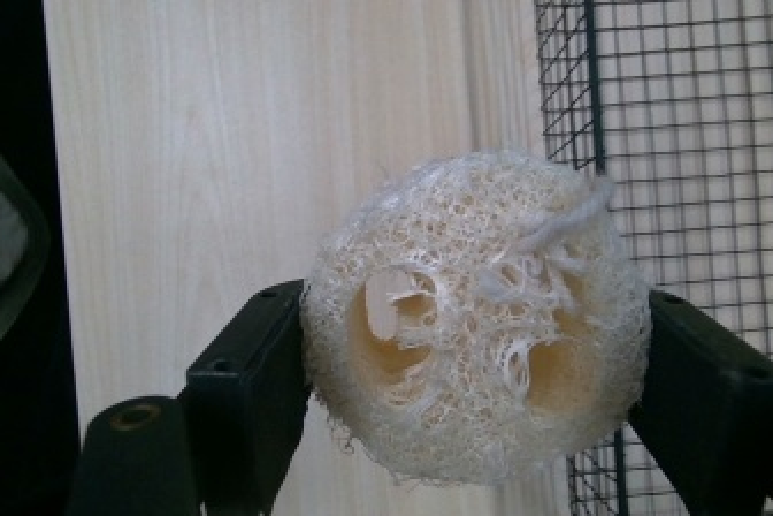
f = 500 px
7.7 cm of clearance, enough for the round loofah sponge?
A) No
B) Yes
B) Yes
